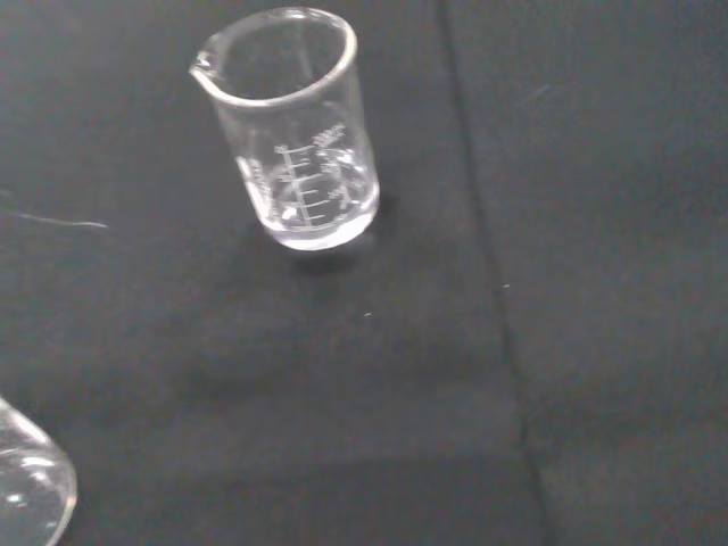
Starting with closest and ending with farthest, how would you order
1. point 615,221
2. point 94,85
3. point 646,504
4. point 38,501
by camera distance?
point 646,504 → point 38,501 → point 615,221 → point 94,85

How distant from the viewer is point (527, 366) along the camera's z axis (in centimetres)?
29.7

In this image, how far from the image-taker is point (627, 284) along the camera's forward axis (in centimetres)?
31.4

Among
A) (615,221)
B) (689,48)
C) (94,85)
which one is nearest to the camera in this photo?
(615,221)

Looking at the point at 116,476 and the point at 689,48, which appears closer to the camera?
the point at 116,476

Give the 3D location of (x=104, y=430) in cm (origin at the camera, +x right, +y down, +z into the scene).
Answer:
(-11.6, 6.9, 30.9)

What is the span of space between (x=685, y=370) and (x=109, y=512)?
242 mm

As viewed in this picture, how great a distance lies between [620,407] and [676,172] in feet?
0.446

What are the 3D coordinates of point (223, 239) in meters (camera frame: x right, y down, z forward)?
(-0.076, -0.018, 0.367)

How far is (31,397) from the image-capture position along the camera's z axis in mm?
325

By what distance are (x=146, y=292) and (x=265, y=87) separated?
4.69 inches

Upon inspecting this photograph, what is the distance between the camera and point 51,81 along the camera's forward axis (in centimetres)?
47.8

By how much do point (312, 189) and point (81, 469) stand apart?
0.519ft

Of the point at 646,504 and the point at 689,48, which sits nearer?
the point at 646,504

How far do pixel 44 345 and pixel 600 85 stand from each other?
325 mm

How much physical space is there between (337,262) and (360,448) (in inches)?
3.91

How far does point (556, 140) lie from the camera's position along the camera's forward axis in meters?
0.375

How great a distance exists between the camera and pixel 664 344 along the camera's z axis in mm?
295

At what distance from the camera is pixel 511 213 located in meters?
0.349

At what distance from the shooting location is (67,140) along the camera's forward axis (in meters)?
0.437

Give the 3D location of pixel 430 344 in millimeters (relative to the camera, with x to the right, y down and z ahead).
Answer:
(28, 31, 311)

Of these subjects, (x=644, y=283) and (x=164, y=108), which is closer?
(x=644, y=283)

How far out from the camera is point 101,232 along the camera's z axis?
0.383 meters
